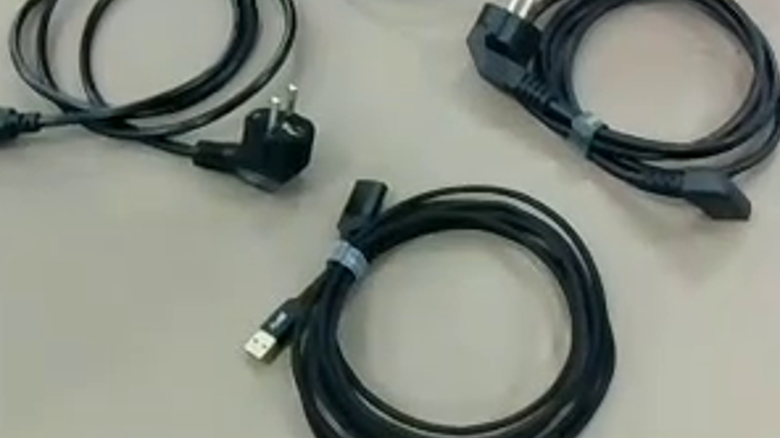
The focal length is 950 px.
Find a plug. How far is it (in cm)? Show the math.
Location: (272, 154)
Edge pixels: (244, 124), (282, 185)
Size in pixels = √((282 - 244)² + (185 - 124)²) = 72 px
Actual size ≈ 3.7 cm
Distance from the camera = focal length · actual size / size in pixels = 950 · 3.7 / 72 = 48.8 cm
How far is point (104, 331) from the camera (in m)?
0.479
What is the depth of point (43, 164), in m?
0.526
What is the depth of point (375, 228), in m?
0.471
